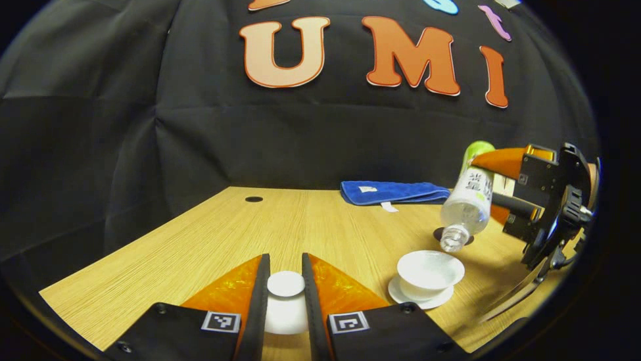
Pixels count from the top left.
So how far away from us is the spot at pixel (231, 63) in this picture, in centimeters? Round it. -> 59 cm from the camera.
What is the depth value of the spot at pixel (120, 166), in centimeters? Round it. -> 41 cm, roughly.
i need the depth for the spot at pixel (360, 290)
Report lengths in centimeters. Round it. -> It's 10 cm away.
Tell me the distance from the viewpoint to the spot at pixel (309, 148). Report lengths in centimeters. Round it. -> Approximately 71 cm.
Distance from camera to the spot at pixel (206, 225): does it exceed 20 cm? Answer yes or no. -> yes
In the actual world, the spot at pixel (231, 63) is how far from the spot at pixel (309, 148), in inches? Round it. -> Around 18 in, point to point.
